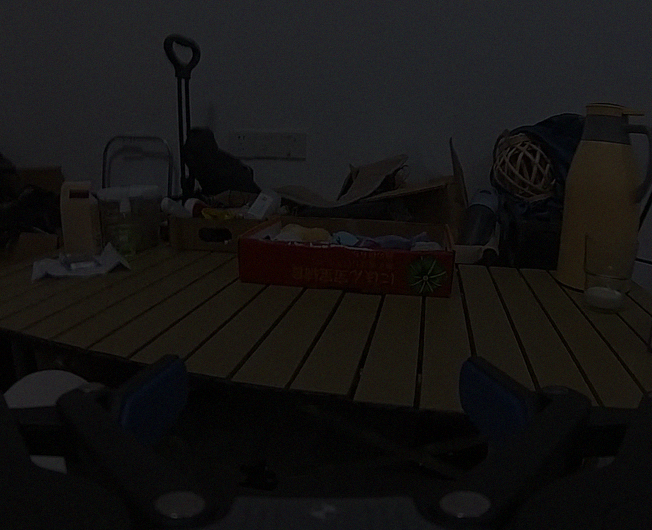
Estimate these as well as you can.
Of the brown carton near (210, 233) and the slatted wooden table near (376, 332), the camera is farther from the brown carton.
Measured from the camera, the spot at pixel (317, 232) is 0.886 m away.
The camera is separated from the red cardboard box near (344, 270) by 0.704 m.
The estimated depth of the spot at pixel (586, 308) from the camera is 0.634 m.
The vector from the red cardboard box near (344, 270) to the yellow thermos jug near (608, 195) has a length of 0.428 m.
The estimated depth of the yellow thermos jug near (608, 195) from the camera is 0.654 m.
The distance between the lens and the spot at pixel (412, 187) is 1.017 m.
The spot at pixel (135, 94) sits 1.519 m from the camera.
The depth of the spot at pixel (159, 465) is 0.066 m.
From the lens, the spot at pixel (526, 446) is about 0.071 m away.
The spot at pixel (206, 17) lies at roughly 1.412 m from the camera.
